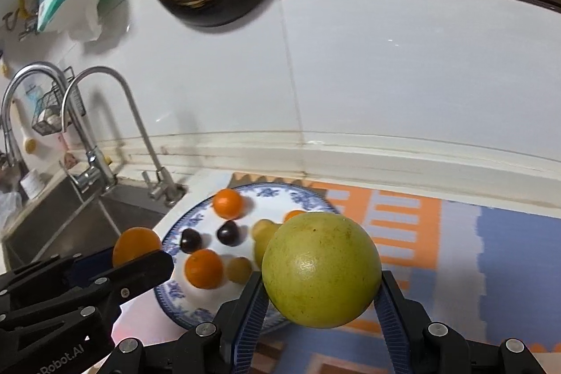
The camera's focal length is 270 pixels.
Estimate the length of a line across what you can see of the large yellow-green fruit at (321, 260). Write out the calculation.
Physical size ~ 4.3 cm
Opposite edges: (321, 212), (321, 328)
Apparent size = 328 - 212 = 116 px
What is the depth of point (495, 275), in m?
0.220
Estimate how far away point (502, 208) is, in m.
0.283
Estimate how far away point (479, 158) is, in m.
0.296
